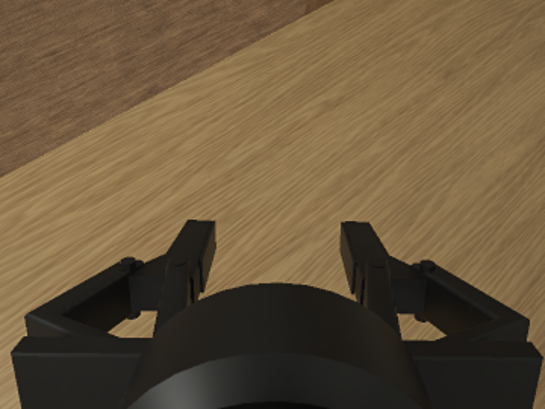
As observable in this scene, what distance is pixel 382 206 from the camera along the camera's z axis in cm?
39.2

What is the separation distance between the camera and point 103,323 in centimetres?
13.0

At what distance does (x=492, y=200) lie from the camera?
16.20 inches

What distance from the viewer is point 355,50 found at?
1.485 ft

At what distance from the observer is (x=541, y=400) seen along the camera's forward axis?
1.162 ft

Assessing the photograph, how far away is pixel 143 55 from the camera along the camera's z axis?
1.205m

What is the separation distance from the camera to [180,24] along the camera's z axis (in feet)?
4.143

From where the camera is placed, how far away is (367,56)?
452mm

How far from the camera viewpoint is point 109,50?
3.919 feet
